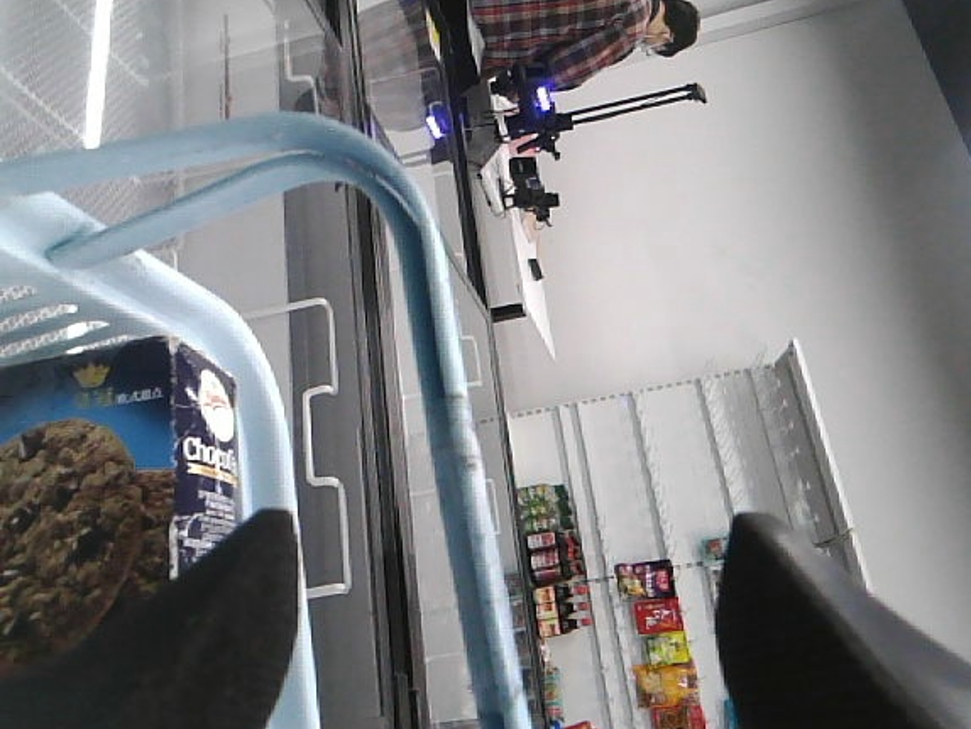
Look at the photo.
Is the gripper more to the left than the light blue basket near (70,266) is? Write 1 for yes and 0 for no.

0

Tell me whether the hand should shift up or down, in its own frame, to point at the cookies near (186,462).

Down.

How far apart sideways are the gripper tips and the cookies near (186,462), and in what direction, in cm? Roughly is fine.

Left by 10 cm.

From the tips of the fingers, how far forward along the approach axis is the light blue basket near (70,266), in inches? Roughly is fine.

5 in.

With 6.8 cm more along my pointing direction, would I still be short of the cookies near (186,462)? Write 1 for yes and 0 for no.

1

